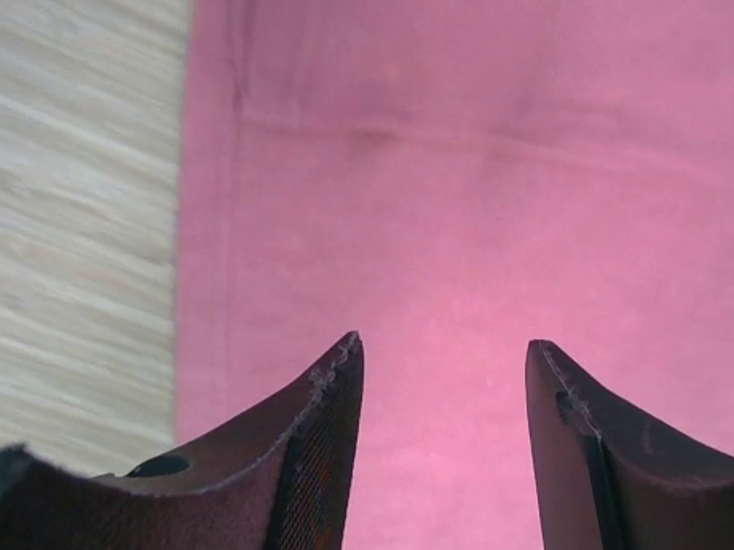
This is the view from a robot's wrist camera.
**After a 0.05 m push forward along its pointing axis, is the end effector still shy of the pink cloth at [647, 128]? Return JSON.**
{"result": true}

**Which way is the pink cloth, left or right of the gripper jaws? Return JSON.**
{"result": "right"}

